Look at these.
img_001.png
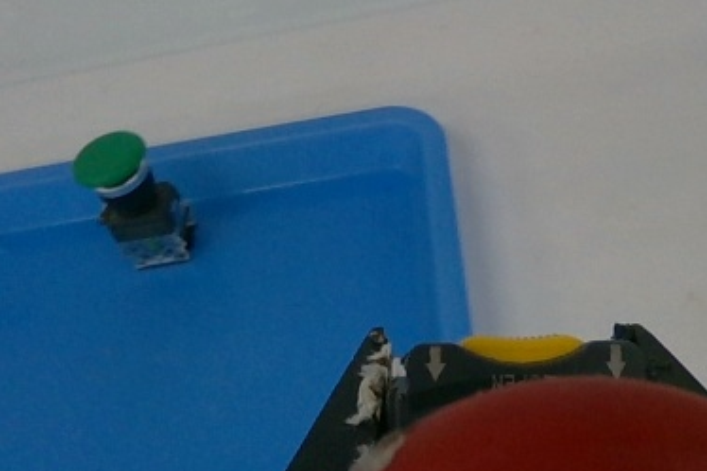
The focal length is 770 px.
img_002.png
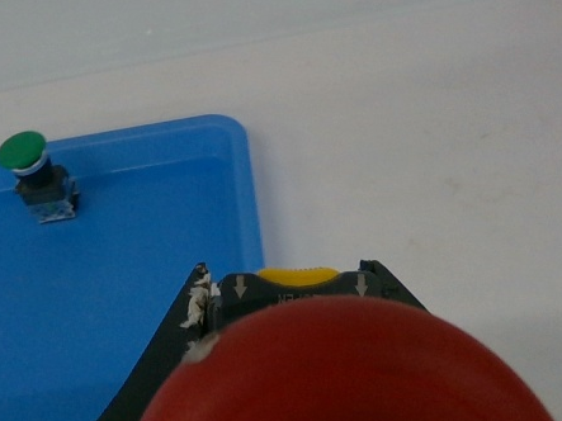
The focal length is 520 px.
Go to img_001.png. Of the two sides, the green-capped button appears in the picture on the left.
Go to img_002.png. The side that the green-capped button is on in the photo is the left.
